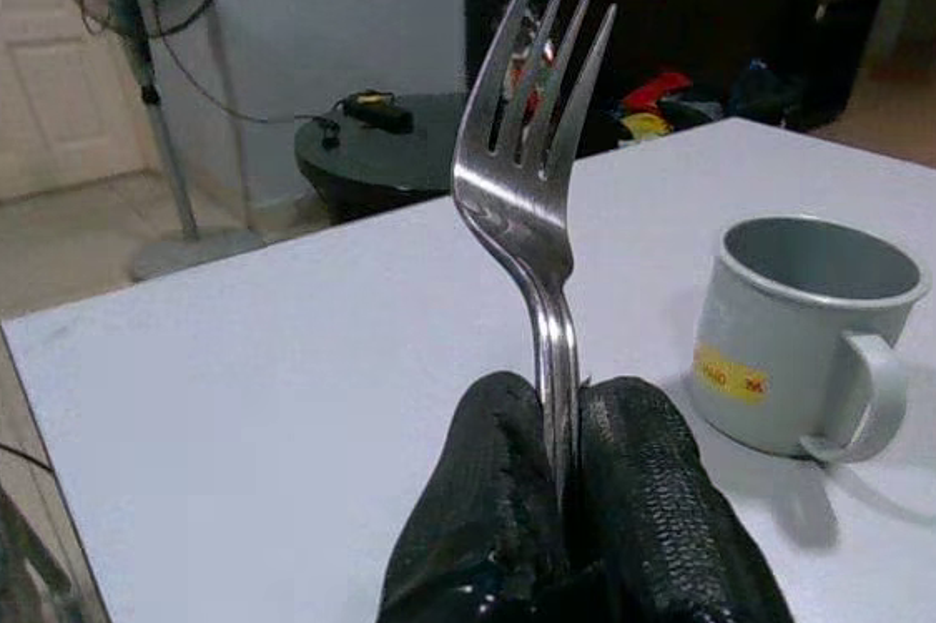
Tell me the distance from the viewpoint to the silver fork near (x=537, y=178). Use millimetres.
Maybe 125 millimetres.

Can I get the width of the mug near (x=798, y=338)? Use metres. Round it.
Approximately 0.08 metres.

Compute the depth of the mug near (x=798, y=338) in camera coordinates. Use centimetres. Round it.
I'd estimate 27 centimetres.

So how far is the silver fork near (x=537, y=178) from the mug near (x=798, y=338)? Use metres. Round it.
It's about 0.18 metres.

